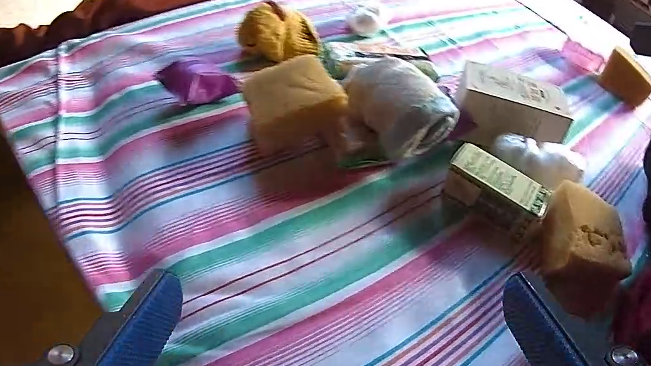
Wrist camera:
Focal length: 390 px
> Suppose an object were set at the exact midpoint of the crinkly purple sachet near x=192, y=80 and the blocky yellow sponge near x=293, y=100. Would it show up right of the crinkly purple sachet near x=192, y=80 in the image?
yes
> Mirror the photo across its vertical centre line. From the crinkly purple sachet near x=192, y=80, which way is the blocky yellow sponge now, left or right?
left
